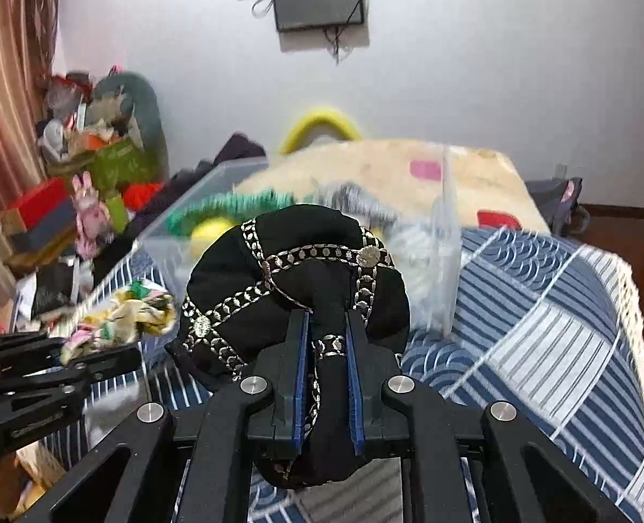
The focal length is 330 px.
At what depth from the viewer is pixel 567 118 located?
1.208m

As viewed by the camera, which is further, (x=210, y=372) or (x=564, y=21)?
(x=564, y=21)

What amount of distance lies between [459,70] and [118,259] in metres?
1.508

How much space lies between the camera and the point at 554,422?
5.76 inches

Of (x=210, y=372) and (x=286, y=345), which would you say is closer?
(x=286, y=345)

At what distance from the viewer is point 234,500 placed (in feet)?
0.150

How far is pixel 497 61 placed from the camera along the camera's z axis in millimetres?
1148

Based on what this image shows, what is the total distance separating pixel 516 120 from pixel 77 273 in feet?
5.998

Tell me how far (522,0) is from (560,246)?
1.499 m

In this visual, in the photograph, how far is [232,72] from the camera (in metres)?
1.392

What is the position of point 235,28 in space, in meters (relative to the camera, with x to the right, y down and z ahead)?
(-0.409, -1.091, 1.253)

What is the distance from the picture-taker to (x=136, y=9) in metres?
1.188

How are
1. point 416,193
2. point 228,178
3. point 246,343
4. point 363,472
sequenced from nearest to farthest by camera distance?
point 246,343 → point 363,472 → point 228,178 → point 416,193

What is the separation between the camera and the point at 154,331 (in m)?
0.204

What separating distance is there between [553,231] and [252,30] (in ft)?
5.544

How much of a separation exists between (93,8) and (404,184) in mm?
2063

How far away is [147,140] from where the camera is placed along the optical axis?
1.495 meters

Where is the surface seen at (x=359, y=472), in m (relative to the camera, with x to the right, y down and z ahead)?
(0.021, 0.121, 0.163)

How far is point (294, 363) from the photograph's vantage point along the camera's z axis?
0.089 metres

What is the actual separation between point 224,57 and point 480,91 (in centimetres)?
123.1

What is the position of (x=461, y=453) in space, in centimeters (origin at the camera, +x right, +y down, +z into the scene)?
(3.3, 4.6, 6.4)

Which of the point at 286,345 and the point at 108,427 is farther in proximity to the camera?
the point at 108,427

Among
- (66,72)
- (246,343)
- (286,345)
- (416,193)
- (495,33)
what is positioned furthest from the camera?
(66,72)
